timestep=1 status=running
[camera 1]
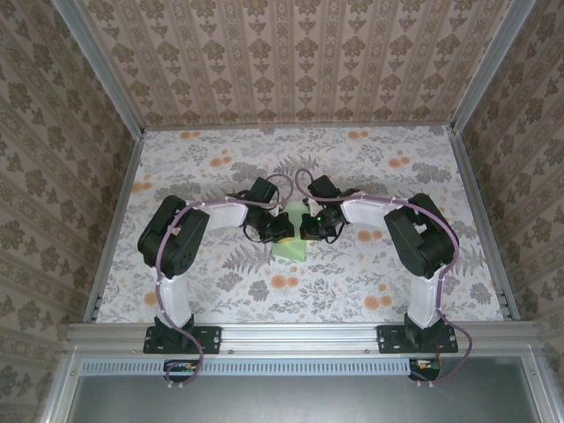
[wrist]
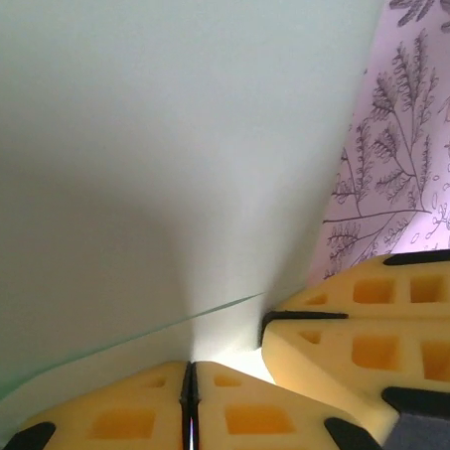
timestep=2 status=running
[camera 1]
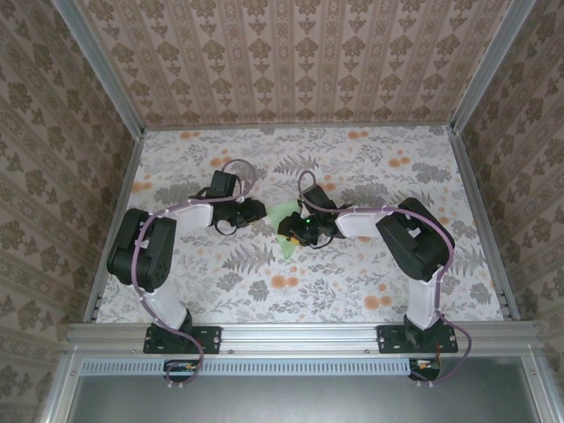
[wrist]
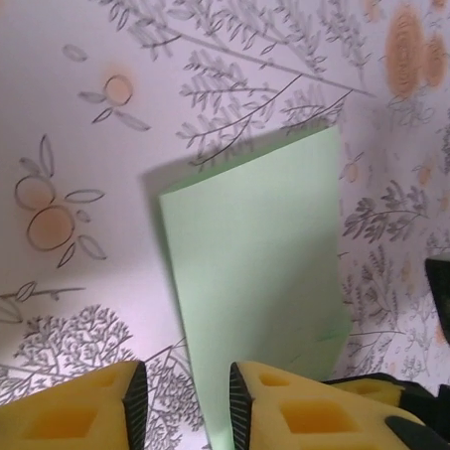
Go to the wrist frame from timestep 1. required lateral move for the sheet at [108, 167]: Left.
